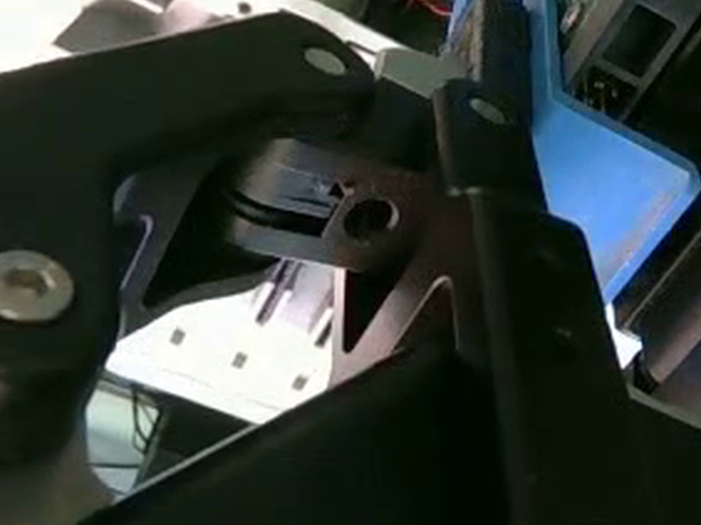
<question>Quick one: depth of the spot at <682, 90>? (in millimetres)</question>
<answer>132 mm</answer>
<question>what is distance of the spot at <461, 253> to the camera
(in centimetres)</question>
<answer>9.4 cm</answer>
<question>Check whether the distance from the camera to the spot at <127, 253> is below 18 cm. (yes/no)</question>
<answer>Yes</answer>
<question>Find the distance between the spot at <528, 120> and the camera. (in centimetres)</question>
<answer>11.8 cm</answer>
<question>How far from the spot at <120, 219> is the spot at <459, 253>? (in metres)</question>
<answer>0.032 m</answer>
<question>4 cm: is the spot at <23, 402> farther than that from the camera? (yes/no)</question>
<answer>Yes</answer>
